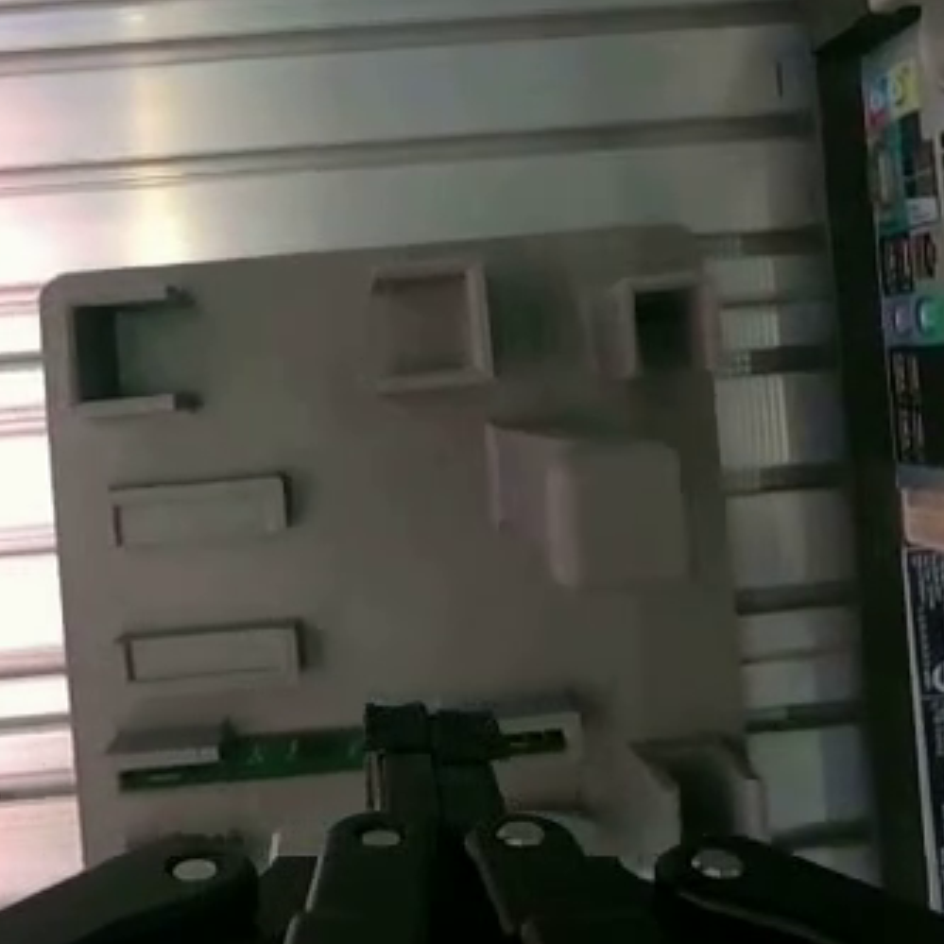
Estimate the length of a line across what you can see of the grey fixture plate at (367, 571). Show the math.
Real size ≈ 21.7 cm
Edge pixels: (60, 594), (726, 538)
Apparent size = √((726 - 60)² + (594 - 538)²) = 668 px
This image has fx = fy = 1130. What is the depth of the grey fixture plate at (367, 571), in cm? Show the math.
Distance = focal length · real size / apparent size = 1130 · 21.7 / 668 = 36.7 cm
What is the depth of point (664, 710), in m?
0.364
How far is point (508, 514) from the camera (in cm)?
35.2
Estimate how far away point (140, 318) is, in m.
0.365
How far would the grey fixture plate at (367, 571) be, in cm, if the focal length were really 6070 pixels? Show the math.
Distance = focal length · real size / apparent size = 6070 · 21.7 / 668 = 197.2 cm
